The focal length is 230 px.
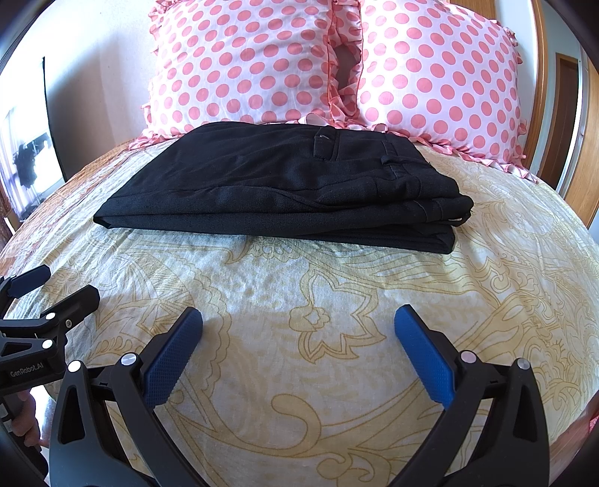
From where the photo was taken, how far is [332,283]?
0.442 ft

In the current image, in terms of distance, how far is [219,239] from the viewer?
0.533 feet

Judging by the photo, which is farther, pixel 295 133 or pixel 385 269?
pixel 295 133

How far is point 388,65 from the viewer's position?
11.83 inches

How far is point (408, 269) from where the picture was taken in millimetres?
140

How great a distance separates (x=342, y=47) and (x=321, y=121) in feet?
0.762

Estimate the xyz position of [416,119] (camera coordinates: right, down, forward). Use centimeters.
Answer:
(20.8, -22.1, 32.9)

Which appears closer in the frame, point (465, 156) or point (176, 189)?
point (176, 189)

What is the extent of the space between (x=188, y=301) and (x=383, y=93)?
1.403ft

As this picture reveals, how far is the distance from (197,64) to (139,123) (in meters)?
0.350

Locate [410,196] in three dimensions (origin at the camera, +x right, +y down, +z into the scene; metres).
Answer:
(0.074, -0.031, 0.140)

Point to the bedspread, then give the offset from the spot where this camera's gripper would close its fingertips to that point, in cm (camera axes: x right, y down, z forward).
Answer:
(337, 300), offset (2.0, -0.5, -0.4)

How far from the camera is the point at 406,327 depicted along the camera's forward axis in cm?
9.6

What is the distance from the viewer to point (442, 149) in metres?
0.340

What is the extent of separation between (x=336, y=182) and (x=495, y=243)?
0.523 feet

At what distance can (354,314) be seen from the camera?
0.387 feet

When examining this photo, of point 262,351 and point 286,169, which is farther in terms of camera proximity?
point 286,169

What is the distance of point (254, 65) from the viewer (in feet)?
1.075
